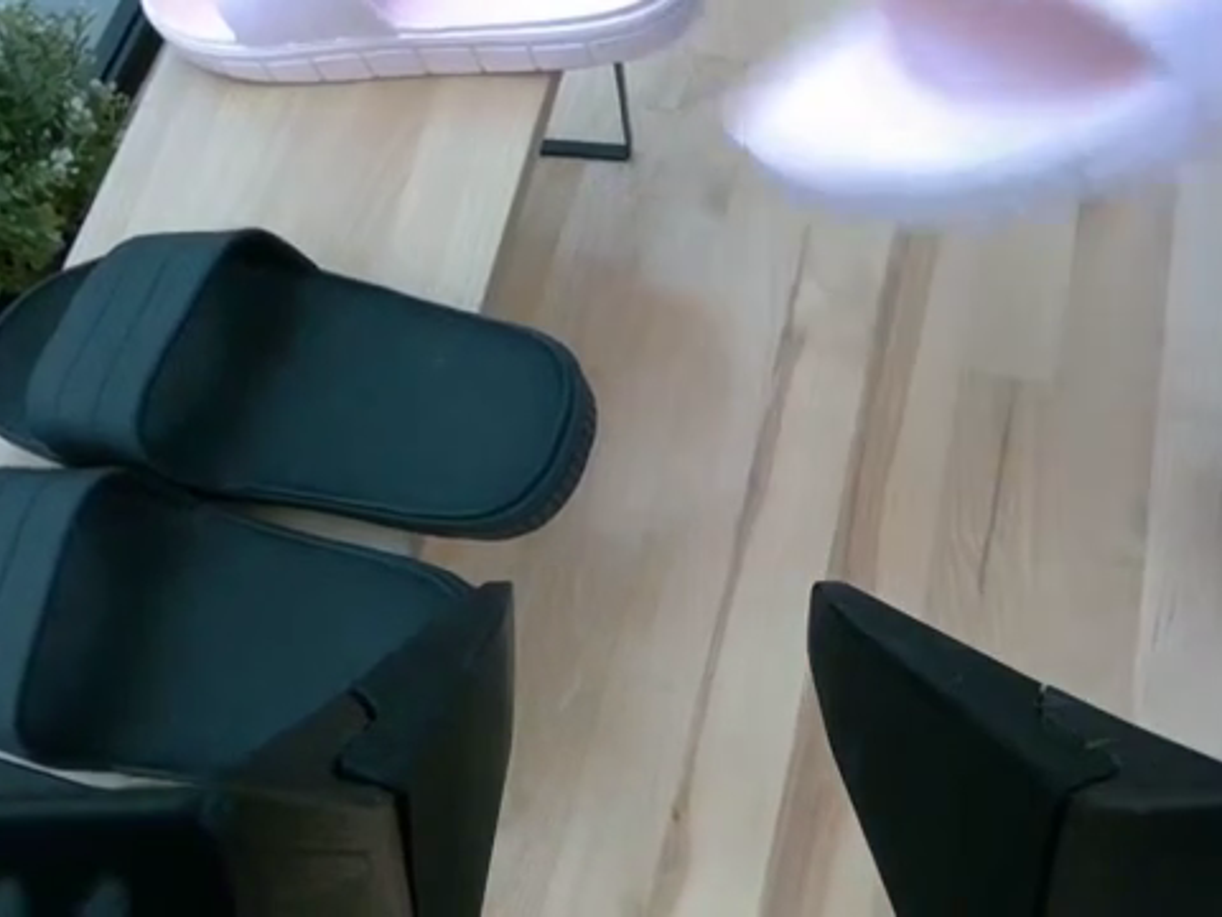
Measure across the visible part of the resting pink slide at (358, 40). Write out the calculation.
Real size ≈ 22.6 cm
Edges: (166, 40), (673, 40)
Size in pixels = 673 - 166 = 507 px
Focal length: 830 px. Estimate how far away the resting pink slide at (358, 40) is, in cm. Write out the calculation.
Distance = focal length · real size / size in pixels = 830 · 22.6 / 507 = 37.0 cm
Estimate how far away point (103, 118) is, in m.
0.414
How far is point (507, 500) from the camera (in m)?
0.259
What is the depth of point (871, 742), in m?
0.087
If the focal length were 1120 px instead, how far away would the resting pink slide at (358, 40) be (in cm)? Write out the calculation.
Distance = focal length · real size / size in pixels = 1120 · 22.6 / 507 = 49.9 cm
